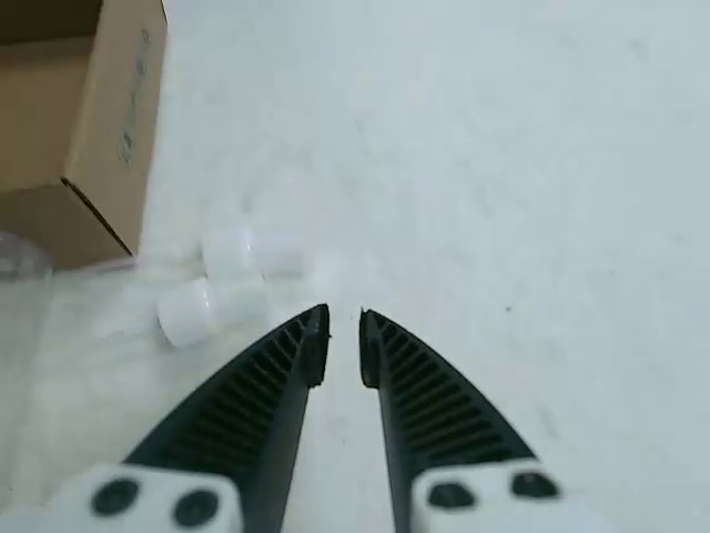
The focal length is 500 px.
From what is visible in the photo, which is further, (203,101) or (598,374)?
(203,101)

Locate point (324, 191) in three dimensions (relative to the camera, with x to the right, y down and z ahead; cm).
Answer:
(-1.1, -3.1, 23.1)

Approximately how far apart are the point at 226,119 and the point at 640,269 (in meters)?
0.20

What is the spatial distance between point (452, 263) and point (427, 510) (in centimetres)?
15.0

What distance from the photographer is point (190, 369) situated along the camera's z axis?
19.6cm

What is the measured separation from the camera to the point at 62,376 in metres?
0.20

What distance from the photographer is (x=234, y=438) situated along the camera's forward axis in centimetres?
8.9

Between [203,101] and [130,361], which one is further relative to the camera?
[203,101]

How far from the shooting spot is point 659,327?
197mm

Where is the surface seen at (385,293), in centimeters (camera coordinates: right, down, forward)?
(1.5, 1.4, 20.8)

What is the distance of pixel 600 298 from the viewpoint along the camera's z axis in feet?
0.67

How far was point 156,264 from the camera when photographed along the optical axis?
21.5 centimetres

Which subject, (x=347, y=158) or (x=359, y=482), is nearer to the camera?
(x=359, y=482)

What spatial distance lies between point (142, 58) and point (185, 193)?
70 mm

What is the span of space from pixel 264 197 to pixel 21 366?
0.388 ft

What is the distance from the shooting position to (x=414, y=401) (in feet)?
0.33

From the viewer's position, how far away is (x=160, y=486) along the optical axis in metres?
0.07

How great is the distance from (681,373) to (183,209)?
0.21 meters

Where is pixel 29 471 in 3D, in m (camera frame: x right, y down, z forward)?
(-0.112, 0.074, 0.176)

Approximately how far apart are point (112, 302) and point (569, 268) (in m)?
0.19

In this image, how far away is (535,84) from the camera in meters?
0.26
